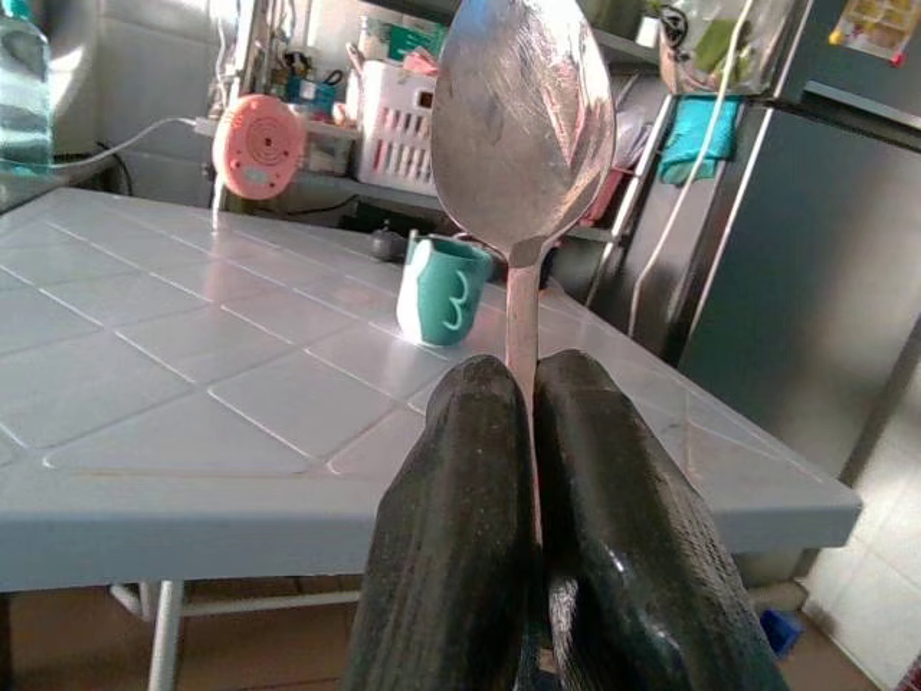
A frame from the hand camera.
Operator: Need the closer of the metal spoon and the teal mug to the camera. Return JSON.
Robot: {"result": "metal spoon"}
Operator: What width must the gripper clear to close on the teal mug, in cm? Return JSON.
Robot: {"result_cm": 7.7}
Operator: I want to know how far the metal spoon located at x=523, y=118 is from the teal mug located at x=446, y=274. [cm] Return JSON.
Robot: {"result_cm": 41.5}
